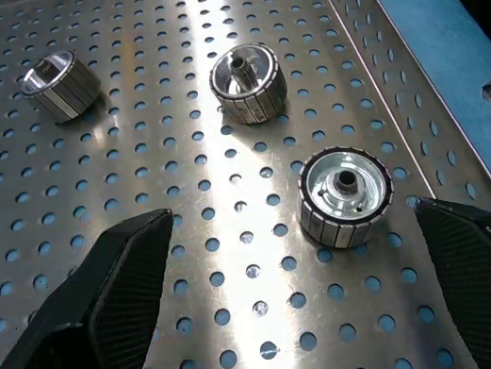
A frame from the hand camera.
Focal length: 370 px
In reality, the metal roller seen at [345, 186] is 3.5 cm wide.
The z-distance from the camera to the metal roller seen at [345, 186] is 14.2 cm.
